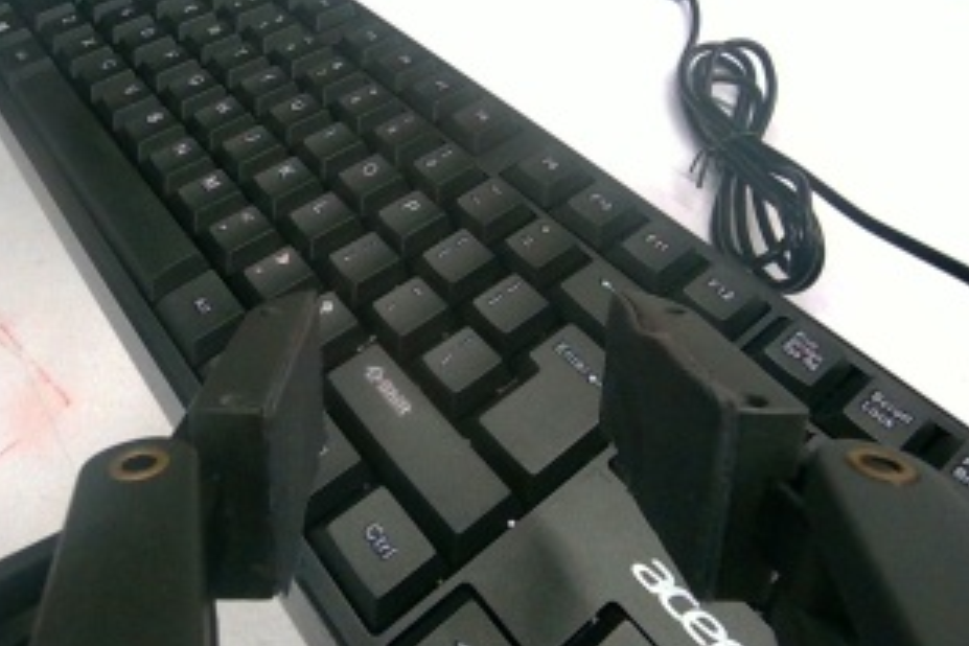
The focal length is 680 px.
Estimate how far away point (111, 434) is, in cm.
16.5
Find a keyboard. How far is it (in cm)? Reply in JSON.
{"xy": [274, 155], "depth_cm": 19.8}
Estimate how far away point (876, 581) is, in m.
0.054
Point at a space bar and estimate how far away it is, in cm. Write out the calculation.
Position in the image: (152, 246)
Edge pixels: (83, 196), (126, 164)
Size in pixels = √((126 - 83)² + (196 - 164)²) = 54 px
Real size ≈ 1.5 cm
Distance from the camera = focal length · real size / size in pixels = 680 · 1.5 / 54 = 18.9 cm
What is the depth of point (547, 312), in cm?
15.9
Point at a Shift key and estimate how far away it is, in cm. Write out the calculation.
Position in the image: (412, 443)
Edge pixels: (345, 365), (490, 539)
Size in pixels = √((490 - 345)² + (539 - 365)²) = 226 px
Real size ≈ 4.7 cm
Distance from the camera = focal length · real size / size in pixels = 680 · 4.7 / 226 = 14.1 cm
